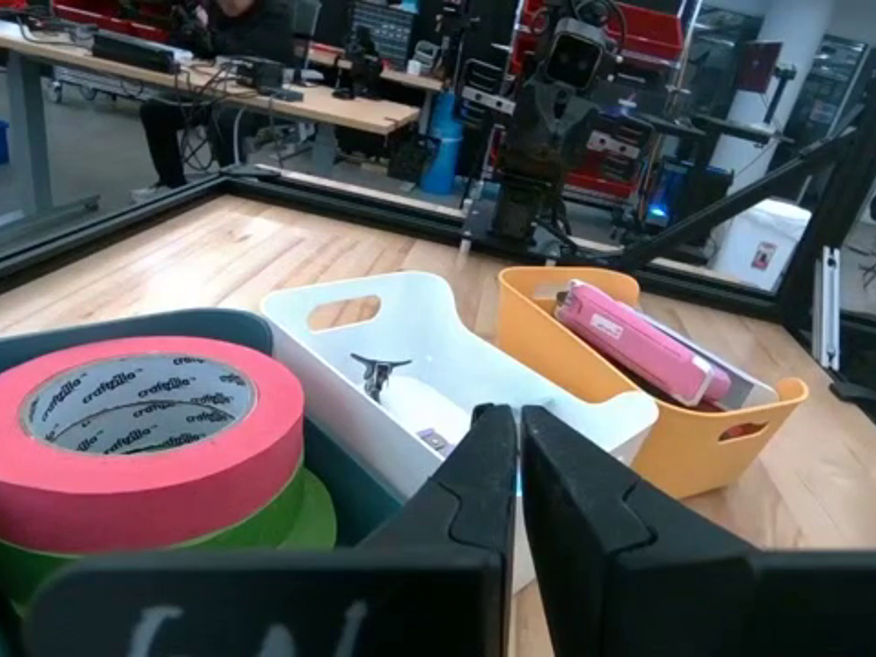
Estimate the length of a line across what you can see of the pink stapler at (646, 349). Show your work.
Physical size: about 14.4 cm
Endpoints: (563, 294), (719, 398)
Size in pixels = sqrt((719 - 563)^2 + (398 - 294)^2) = 187 px
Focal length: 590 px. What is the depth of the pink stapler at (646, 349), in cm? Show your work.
Depth = focal length * physical size / size in pixels = 590 * 14.4 / 187 = 45.4 cm
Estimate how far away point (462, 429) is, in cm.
38.5
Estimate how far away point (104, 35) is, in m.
1.96
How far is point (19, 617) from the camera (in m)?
0.20
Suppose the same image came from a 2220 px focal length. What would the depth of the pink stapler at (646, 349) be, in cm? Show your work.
Depth = focal length * physical size / size in pixels = 2220 * 14.4 / 187 = 171.0 cm
